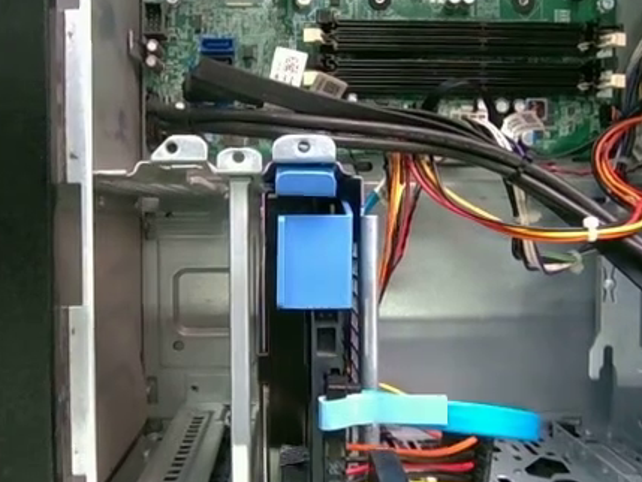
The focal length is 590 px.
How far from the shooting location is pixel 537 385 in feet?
1.089

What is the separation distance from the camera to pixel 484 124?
277 mm

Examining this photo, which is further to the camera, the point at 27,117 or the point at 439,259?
the point at 439,259

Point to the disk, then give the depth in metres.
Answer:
[316,259], 0.164 metres

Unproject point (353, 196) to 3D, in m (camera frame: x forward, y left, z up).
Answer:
(0.174, -0.010, 0.013)

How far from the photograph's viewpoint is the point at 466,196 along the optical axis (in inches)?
12.93

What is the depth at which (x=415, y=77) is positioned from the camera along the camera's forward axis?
298mm

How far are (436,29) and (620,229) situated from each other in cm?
13.8

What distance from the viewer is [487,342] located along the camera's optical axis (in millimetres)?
329

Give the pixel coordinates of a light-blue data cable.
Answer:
[422, 413]

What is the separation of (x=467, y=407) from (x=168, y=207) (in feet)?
0.670

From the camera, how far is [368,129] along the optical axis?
23.6 cm

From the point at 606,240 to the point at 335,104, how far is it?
0.389 ft

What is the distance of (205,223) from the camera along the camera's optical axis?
0.315 meters

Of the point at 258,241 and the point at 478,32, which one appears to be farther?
the point at 478,32

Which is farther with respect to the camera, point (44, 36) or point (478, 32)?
point (478, 32)

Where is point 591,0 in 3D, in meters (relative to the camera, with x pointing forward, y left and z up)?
(0.311, -0.142, 0.126)

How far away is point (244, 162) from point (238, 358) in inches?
2.18

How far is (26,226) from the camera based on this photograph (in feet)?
0.470
